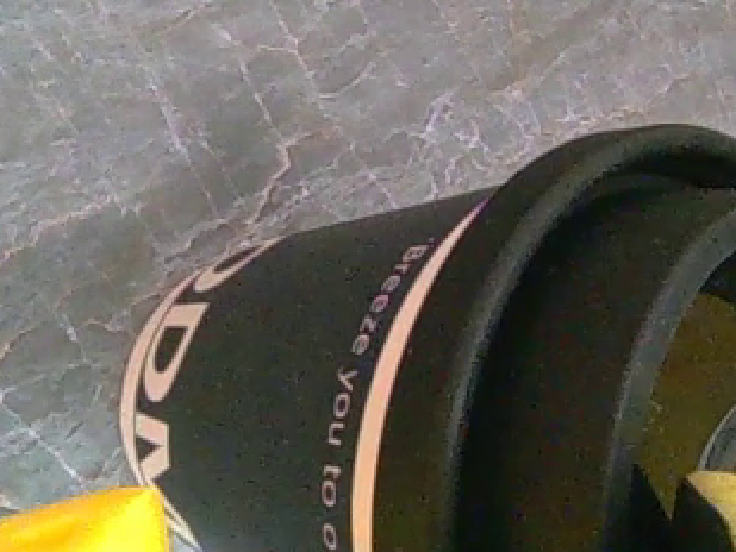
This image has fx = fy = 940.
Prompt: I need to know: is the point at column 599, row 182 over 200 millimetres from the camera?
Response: No.

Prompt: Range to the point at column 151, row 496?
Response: About 9.4 centimetres.

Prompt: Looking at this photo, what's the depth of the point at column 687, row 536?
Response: That's 8.8 centimetres.

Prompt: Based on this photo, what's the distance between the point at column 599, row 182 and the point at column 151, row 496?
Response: I'd say 6.0 centimetres.

